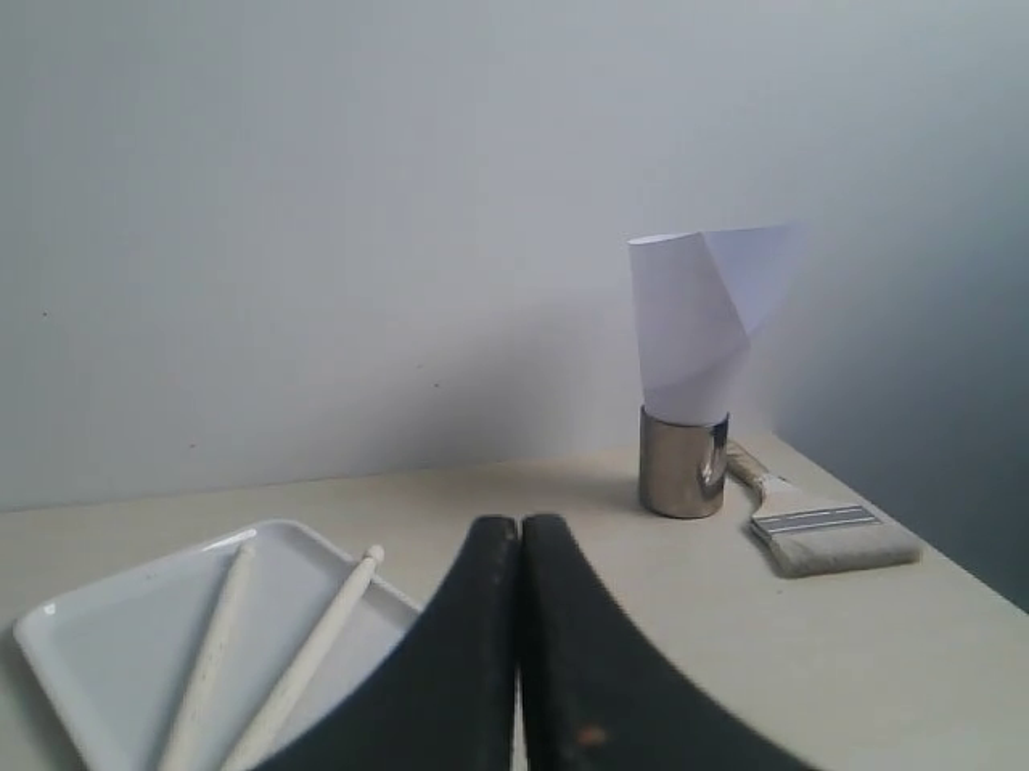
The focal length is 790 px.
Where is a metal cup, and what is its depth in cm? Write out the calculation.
Position in the image: (684, 460)
Opposite edges: (640, 464), (727, 464)
Size in the image = 727 - 640 = 87 px
Actual size ≈ 6.8 cm
Depth = focal length × actual size / size in the image = 790 × 6.8 / 87 = 61.7 cm
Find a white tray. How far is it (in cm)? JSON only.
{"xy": [89, 651], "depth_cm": 48.1}
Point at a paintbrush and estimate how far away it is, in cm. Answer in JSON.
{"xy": [820, 532], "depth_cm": 58.0}
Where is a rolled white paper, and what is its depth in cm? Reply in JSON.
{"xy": [703, 318], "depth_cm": 54.4}
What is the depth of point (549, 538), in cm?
10.6
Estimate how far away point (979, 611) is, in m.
0.512
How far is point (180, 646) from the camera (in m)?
0.485
